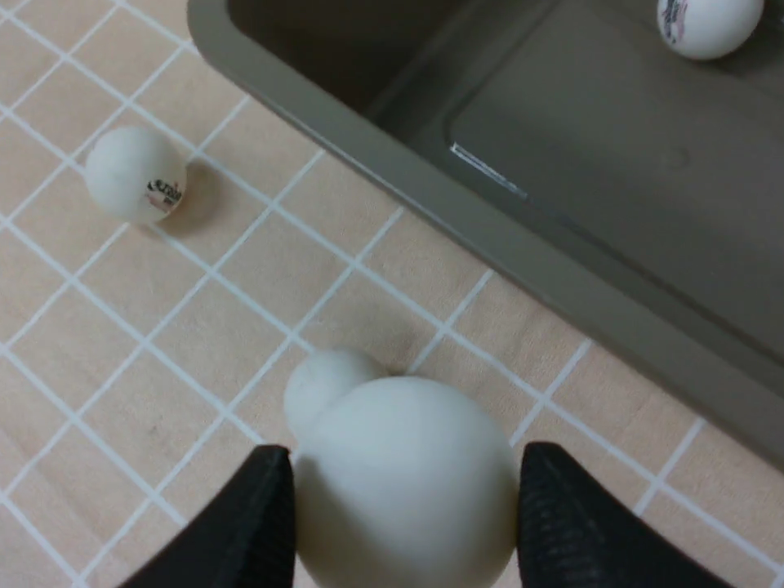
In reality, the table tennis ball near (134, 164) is 0.040 m wide.
